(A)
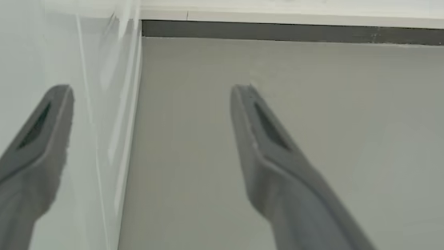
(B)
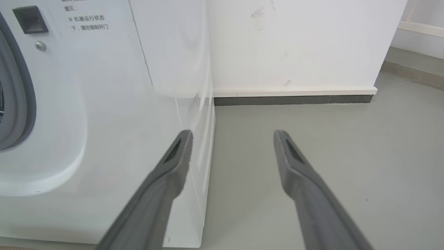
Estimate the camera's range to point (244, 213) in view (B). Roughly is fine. It's 0.53m away.
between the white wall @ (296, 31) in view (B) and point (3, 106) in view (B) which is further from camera The white wall @ (296, 31) in view (B) is the farther one.
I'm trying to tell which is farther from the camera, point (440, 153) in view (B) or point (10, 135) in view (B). Point (440, 153) in view (B), by depth.
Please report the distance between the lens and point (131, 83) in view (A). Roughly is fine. About 0.57m from the camera.
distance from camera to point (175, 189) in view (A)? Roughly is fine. I'd estimate 0.59m.
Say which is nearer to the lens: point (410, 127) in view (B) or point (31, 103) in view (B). Point (31, 103) in view (B).
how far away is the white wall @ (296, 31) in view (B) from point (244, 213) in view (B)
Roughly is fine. That's roughly 0.62m.
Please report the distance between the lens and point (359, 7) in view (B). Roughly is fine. 0.64m or so.
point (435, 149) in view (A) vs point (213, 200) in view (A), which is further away The farther one is point (435, 149) in view (A).
